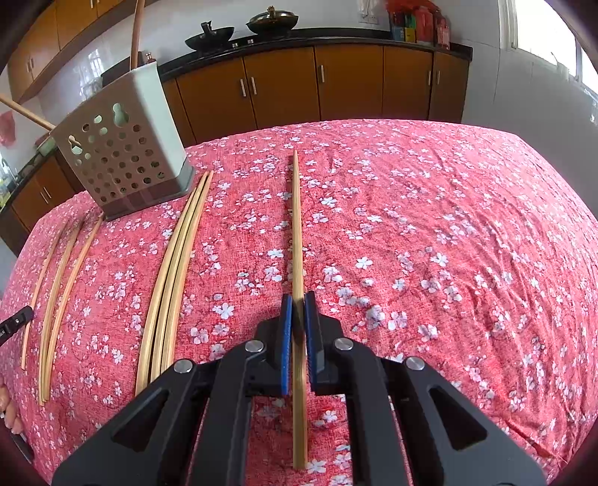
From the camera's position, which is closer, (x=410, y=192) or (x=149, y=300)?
(x=149, y=300)

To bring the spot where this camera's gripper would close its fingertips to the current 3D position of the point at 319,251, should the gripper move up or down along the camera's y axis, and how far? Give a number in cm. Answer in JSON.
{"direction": "up", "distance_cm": 3.1}

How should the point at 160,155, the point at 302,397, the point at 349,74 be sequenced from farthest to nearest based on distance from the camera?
the point at 349,74 → the point at 160,155 → the point at 302,397

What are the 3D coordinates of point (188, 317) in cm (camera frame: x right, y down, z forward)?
(-7.2, 4.8, 13.3)

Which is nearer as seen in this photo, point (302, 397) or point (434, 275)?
point (302, 397)

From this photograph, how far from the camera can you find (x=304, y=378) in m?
0.102

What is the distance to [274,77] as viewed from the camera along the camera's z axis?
1.017 metres

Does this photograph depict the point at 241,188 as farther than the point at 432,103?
No

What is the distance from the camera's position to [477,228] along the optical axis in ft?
0.503

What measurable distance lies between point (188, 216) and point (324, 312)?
0.145 m

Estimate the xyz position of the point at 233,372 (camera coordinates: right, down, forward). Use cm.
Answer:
(-2.0, 4.0, 6.2)

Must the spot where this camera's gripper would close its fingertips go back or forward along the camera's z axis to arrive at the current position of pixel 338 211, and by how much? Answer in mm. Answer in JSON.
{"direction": "forward", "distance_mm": 53}

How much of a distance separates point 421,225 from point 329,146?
0.488 feet

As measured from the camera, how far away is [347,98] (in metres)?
1.171

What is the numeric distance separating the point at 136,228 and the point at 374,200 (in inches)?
9.33

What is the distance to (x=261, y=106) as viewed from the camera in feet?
3.745

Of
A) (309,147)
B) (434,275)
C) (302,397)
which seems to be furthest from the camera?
(309,147)

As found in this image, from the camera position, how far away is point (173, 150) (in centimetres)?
19.9

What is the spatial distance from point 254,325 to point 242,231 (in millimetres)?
79

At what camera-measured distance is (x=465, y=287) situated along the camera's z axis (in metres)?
0.123

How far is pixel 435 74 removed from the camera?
102.9 cm

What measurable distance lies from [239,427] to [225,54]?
1365 millimetres

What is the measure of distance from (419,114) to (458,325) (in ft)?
5.533

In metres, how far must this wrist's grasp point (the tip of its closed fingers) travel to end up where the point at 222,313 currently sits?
0.049

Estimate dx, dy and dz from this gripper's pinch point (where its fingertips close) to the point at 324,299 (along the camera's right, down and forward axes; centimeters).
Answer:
(1.4, -0.3, 0.5)

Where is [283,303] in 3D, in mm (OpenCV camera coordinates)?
(-7, 29, 110)

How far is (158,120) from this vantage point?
164mm
